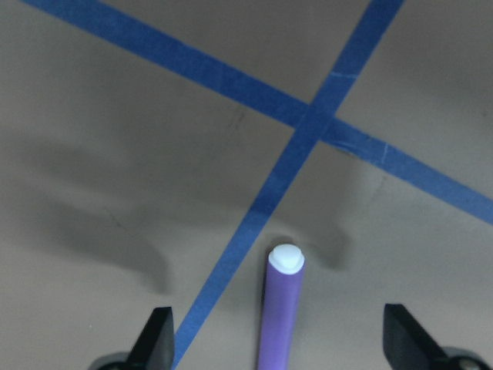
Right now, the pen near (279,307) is 0.3 centimeters from the gripper tips.
